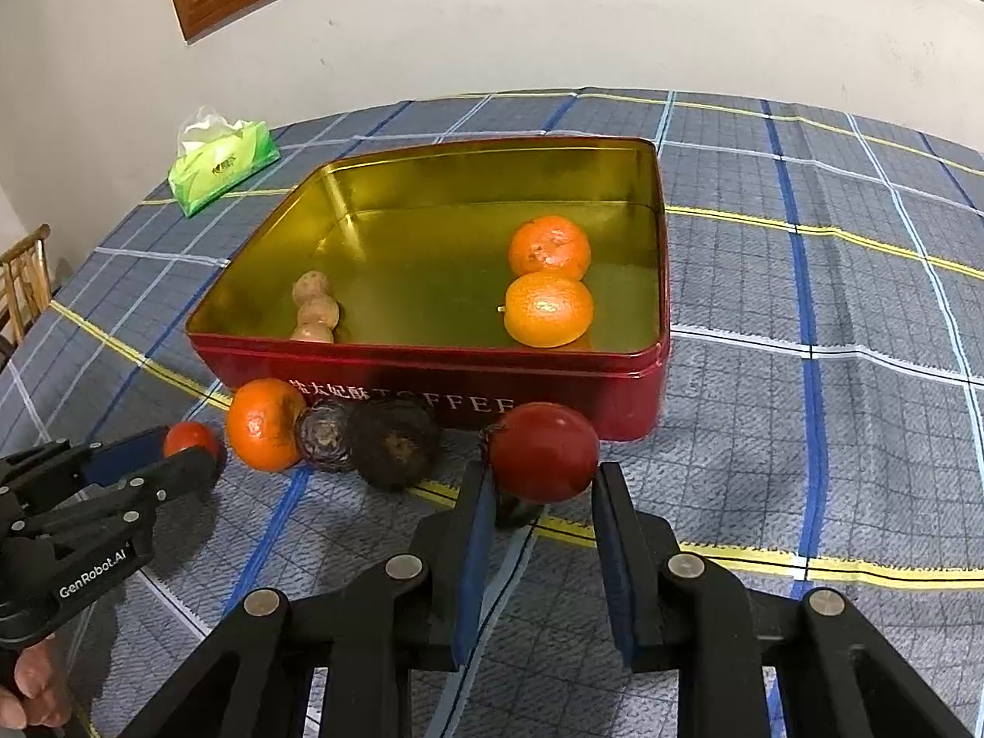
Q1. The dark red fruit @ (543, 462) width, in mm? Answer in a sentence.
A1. A grasp on the dark red fruit @ (543, 462) requires a jaw opening of about 28 mm.

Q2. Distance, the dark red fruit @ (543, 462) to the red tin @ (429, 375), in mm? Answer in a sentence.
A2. The real-world distance between the dark red fruit @ (543, 462) and the red tin @ (429, 375) is approximately 78 mm.

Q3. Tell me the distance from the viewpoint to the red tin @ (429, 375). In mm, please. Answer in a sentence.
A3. The distance from the camera to the red tin @ (429, 375) is 174 mm.

